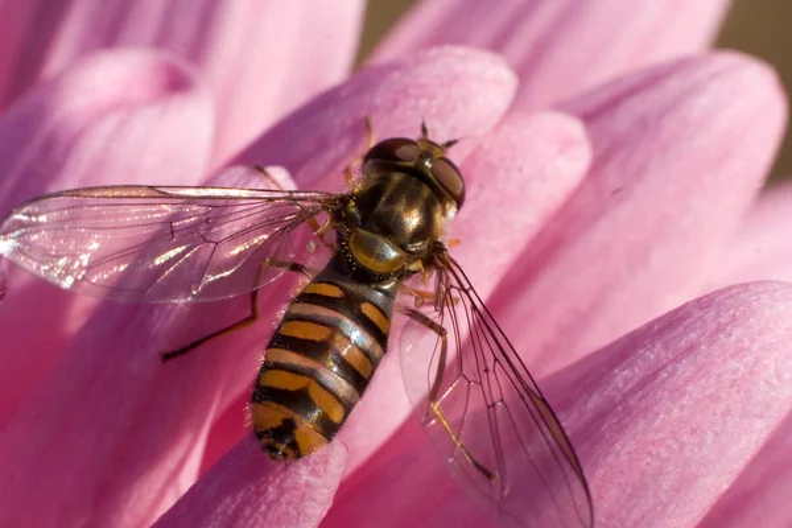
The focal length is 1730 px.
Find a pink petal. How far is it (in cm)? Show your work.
Position in the image: (523, 209)
Endpoints: (349, 470), (560, 114)
Size in the image = √((560 - 349)² + (470 - 114)²) = 414 px
True size ≈ 1.1 cm
Depth = focal length · true size / size in the image = 1730 · 1.1 / 414 = 4.6 cm
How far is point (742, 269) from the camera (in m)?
0.054
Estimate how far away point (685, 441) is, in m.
0.041
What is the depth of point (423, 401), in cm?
4.5
